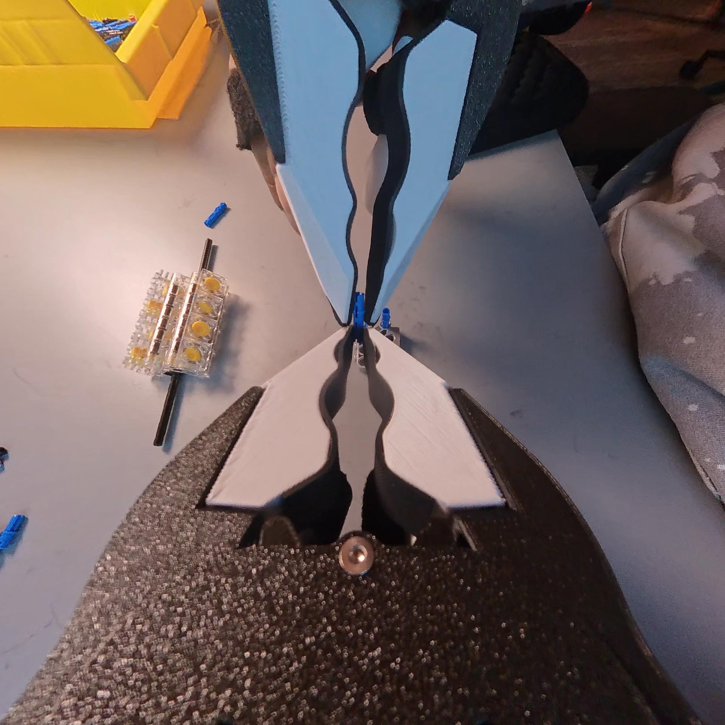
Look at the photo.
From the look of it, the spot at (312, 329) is 20.4 cm from the camera.
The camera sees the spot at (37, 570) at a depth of 15.7 cm.
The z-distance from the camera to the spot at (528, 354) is 18.9 cm.
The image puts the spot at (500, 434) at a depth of 8.1 cm.
